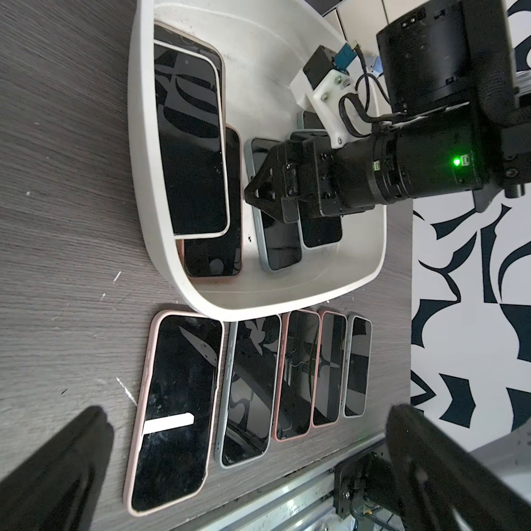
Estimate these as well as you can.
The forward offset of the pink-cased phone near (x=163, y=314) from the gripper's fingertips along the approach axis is 6 in.
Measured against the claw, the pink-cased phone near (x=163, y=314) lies left.
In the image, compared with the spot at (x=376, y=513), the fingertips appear higher.
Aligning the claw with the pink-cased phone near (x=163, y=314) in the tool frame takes 3 in left and 3 in down.
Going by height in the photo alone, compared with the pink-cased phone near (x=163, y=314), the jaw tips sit lower.
